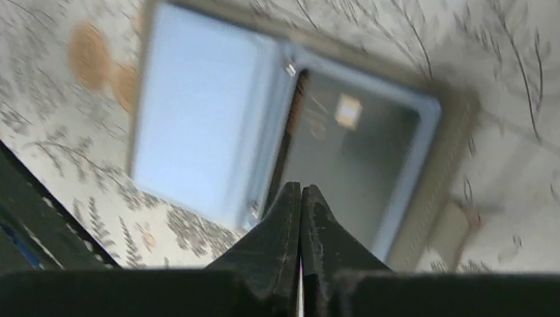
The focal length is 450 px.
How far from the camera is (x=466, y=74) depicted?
156 mm

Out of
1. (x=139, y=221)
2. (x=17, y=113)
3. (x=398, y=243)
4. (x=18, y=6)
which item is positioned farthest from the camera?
(x=17, y=113)

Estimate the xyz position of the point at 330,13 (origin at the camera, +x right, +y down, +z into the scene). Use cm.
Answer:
(2.1, -5.9, 18.0)

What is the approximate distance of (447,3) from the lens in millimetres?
154

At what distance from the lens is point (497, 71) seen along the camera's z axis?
150mm

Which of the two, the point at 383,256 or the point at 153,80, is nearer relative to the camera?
the point at 383,256

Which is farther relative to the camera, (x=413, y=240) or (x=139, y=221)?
(x=139, y=221)

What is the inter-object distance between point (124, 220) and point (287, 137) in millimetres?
147

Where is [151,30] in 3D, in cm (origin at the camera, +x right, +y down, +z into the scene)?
(-6.8, -6.8, 23.8)

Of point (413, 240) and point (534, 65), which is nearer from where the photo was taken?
point (534, 65)

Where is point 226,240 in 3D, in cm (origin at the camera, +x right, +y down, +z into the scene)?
(-2.8, 4.3, 24.2)

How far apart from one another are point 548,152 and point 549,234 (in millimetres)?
29

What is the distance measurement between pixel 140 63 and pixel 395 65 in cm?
14.5

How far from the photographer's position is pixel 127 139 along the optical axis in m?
0.26

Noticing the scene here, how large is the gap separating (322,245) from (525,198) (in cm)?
10.1

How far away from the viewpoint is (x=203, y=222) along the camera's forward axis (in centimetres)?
24.8

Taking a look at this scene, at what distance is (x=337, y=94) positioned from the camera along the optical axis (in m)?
0.17

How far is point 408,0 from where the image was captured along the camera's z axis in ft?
0.53

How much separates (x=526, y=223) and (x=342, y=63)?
9.0cm

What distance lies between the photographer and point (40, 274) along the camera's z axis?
0.04 meters

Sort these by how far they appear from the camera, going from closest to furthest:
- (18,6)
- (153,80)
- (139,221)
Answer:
(153,80) < (139,221) < (18,6)

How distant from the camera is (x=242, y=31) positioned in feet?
0.62

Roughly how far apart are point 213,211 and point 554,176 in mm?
148
